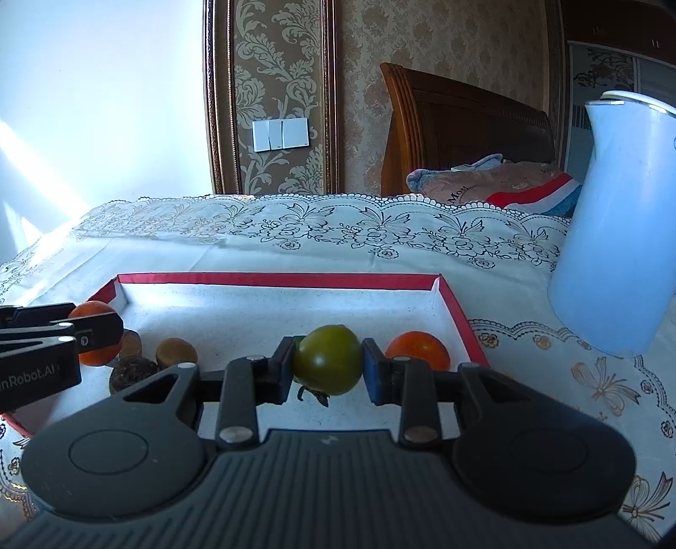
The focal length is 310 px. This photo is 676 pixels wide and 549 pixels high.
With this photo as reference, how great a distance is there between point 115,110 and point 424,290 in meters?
0.87

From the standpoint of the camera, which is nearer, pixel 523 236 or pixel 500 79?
pixel 523 236

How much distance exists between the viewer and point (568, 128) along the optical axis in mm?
2276

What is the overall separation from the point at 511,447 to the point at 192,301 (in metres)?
0.28

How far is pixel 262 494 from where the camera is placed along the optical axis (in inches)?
1.58

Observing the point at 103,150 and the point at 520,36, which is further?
the point at 520,36

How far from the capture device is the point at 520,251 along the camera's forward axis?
1.237 ft

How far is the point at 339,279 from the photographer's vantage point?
10.52 inches

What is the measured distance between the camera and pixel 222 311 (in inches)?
10.70

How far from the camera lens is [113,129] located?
2.115 feet

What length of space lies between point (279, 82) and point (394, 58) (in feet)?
1.75

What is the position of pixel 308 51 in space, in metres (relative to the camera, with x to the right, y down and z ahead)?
(-0.059, -0.652, 0.790)

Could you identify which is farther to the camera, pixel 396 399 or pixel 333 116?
pixel 333 116

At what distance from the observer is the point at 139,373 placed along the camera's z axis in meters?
0.18

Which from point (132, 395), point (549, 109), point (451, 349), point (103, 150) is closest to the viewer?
point (132, 395)

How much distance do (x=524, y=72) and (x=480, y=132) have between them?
0.97 metres

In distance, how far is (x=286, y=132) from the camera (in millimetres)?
863

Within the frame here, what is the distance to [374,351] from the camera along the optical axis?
4.48 inches

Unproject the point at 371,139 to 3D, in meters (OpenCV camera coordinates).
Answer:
(0.162, -0.475, 1.101)

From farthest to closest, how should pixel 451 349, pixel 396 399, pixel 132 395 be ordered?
pixel 451 349, pixel 396 399, pixel 132 395

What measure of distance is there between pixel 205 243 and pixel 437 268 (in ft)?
0.98

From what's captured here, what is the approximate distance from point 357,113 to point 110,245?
91.5cm

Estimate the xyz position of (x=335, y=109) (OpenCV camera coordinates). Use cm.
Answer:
(2.3, -50.4, 91.9)
